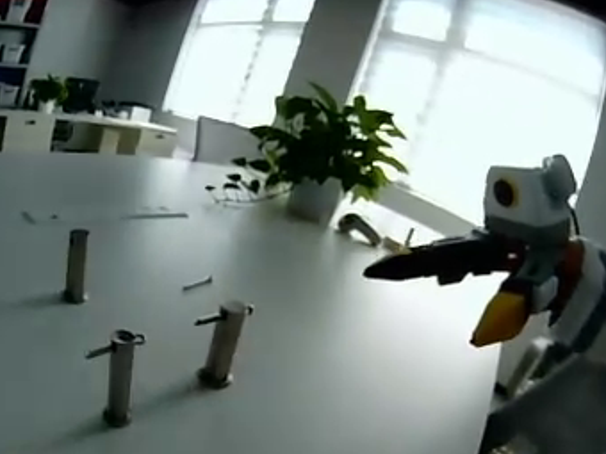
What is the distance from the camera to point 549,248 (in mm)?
267

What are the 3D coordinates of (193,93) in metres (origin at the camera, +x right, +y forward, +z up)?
(-1.135, 3.853, 1.501)

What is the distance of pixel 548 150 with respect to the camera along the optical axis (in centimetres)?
209.0

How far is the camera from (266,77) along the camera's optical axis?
334.8 centimetres

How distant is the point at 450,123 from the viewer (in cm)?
245.9

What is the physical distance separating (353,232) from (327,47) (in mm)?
2365

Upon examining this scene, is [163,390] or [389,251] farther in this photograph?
[389,251]

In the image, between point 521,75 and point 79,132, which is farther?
point 79,132

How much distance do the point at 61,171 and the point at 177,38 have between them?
13.182 ft

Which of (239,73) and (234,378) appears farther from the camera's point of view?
(239,73)

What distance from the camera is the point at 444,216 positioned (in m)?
2.444

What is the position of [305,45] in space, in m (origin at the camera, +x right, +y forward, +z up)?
(0.058, 2.982, 1.563)

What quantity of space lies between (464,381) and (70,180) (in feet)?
2.538

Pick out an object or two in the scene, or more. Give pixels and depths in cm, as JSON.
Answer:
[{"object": "potted plant", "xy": [323, 157], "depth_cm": 91.7}]

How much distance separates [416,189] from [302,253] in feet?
6.919

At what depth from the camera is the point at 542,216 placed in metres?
0.261

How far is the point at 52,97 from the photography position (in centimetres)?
248.0

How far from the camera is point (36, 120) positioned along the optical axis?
2180mm
